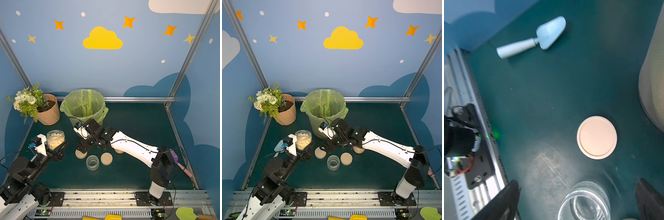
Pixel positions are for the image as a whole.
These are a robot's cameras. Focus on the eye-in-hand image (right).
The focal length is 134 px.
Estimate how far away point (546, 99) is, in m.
0.336
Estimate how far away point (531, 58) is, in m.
0.379
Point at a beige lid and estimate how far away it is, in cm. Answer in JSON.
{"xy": [596, 137], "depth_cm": 27.1}
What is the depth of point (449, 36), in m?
0.414
